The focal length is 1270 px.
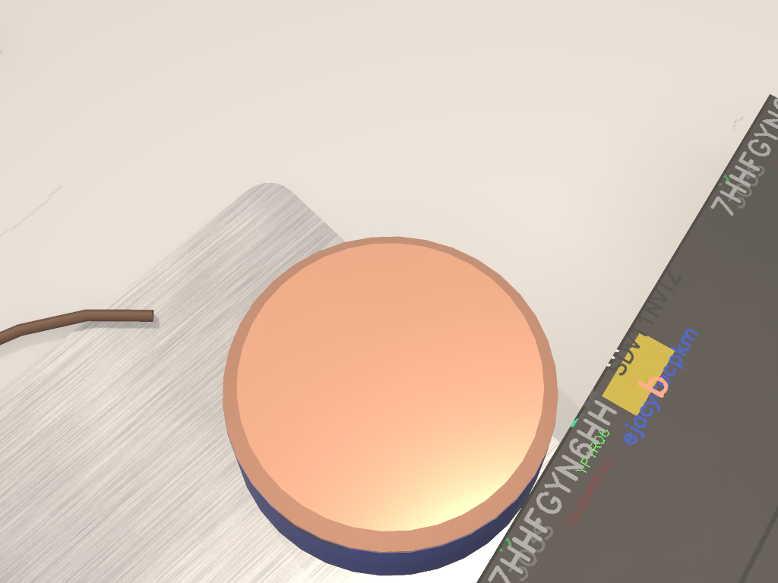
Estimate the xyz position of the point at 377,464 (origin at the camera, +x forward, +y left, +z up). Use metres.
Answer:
(0.310, 0.003, -0.042)

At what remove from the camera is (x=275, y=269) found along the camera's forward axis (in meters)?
0.371

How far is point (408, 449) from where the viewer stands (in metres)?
0.312

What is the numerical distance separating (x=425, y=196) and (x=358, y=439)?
0.318 ft

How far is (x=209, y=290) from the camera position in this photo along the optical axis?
0.368 m

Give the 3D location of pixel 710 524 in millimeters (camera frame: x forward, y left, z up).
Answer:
(308, -78, -56)

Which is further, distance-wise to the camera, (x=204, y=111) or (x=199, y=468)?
(x=204, y=111)

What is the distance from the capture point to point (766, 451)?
315 mm

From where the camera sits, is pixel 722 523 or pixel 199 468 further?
pixel 199 468

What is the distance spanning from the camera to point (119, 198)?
382 mm

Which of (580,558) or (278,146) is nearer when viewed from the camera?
(580,558)

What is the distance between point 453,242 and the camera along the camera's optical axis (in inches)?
14.80

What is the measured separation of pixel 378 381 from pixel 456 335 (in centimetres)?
2.3

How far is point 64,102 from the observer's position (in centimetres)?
39.6

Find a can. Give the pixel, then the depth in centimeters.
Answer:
(390,404), 31.7 centimeters

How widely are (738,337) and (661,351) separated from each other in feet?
0.067

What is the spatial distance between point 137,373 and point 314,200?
7.4 cm

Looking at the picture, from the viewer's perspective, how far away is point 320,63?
402 millimetres
